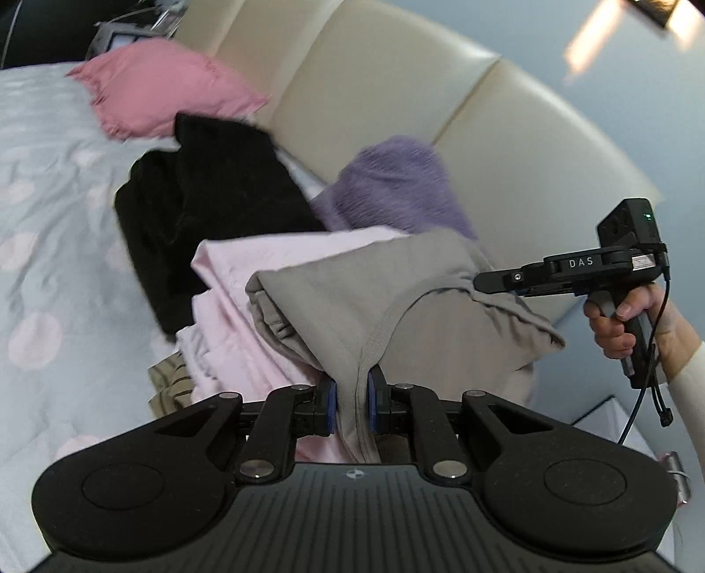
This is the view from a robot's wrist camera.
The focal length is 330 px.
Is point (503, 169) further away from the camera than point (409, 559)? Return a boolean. true
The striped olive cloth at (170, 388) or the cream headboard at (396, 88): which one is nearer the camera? Between the cream headboard at (396, 88) and the striped olive cloth at (170, 388), the nearer to the camera turns out to be the striped olive cloth.
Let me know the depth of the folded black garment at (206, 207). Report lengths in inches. The camera is separated from the folded black garment at (206, 207) by 9 in.
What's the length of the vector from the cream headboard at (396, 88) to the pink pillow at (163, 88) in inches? A string stretched from the cream headboard at (396, 88) to the pink pillow at (163, 88) would measure 22 in.
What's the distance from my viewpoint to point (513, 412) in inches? From where the picture was taken, point (513, 412) is about 3 in away.
